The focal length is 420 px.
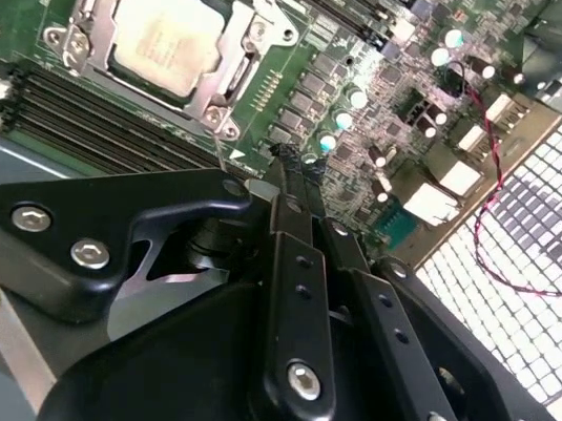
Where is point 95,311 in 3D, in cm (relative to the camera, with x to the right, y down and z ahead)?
(-3.2, 1.7, 7.0)

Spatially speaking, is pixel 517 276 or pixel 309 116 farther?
pixel 309 116

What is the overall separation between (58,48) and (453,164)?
0.196 metres

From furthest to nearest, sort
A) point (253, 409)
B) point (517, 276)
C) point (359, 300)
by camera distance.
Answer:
point (517, 276)
point (359, 300)
point (253, 409)

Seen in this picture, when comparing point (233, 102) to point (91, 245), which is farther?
point (233, 102)

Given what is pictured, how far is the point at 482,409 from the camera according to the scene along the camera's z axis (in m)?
0.086

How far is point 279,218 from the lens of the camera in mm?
109

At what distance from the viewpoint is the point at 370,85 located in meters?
0.207

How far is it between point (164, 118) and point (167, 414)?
0.176 metres

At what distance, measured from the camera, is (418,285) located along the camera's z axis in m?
0.116

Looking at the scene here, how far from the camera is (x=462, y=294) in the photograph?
190 millimetres

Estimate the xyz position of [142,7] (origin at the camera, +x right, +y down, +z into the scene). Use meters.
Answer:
(-0.060, -0.088, 0.176)

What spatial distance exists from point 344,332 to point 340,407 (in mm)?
21

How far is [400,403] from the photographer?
2.68 inches

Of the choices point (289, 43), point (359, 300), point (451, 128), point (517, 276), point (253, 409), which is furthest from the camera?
point (451, 128)

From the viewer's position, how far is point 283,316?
0.241 ft

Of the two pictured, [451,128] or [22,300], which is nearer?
[22,300]

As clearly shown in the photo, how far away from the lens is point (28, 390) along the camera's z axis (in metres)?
0.067

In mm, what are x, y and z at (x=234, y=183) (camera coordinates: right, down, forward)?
(-13, -8, 115)

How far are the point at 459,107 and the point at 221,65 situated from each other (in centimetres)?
12.1

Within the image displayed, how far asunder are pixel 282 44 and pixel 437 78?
0.258 ft

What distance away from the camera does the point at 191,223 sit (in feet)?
0.344

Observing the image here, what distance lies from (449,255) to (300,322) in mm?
156
